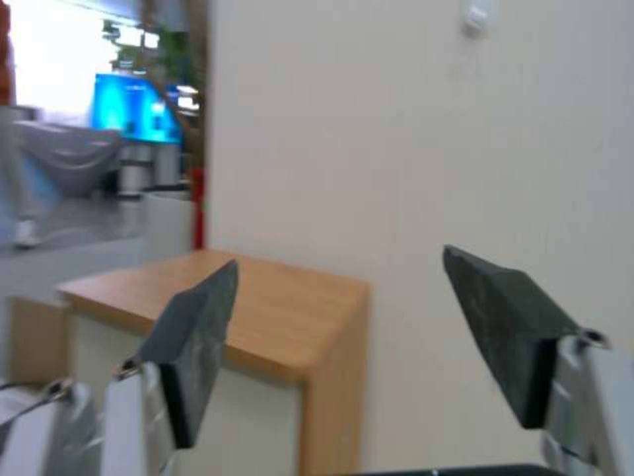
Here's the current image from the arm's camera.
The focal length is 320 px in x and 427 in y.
How far away does point (x=386, y=112) sit from the point where this was shot? (Unit: inches) A rough figure will do. Leave out the unit.
Answer:
25
Between point (x=606, y=60) and point (x=417, y=160), what's the distance? (Unit: inches) A rough figure will do. Leave out the unit.
Answer:
12
Which is nearer in depth, point (x=264, y=186) or point (x=554, y=56)?
Answer:
point (x=554, y=56)
Find out if point (x=393, y=92) is farther than 10in from the camera
Return a boolean.
Answer:
True
Distance of point (x=586, y=125) from the lens? (Unit: inches) A rough figure will do. Leave out the unit.
Answer:
21
Distance of point (x=606, y=60) from the lens? (Unit: inches) A rough figure will do. Leave out the unit.
Answer:
20
Looking at this photo, what's the depth of point (x=417, y=160)? (Unit: inches) A rough figure will do. Leave out the unit.
Answer:
24
Tell me the distance between point (x=586, y=125) and point (x=554, y=56). (Unit: inches) A rough figure will do. Leave out the unit.
Answer:
4
